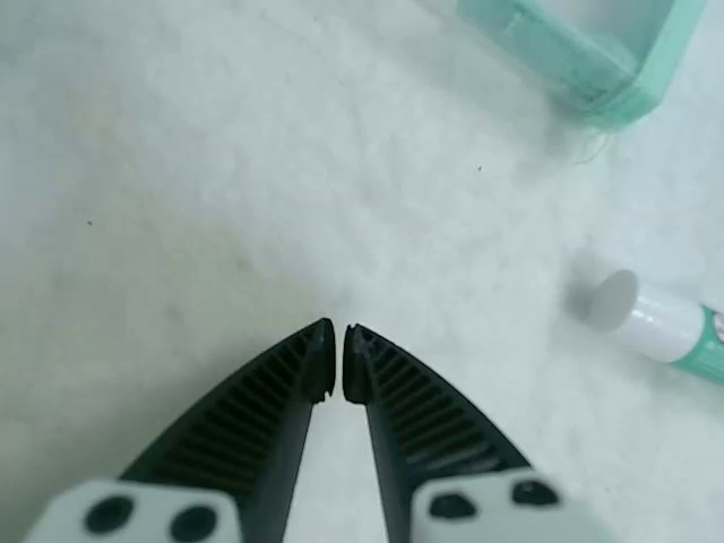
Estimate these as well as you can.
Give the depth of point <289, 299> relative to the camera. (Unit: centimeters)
roughly 16.9 centimeters
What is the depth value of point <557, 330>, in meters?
roughly 0.187 meters
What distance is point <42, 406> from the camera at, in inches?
roughly 6.0 inches
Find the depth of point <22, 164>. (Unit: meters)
roughly 0.154 meters
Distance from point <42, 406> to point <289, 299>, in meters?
roughly 0.079 meters
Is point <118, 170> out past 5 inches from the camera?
yes
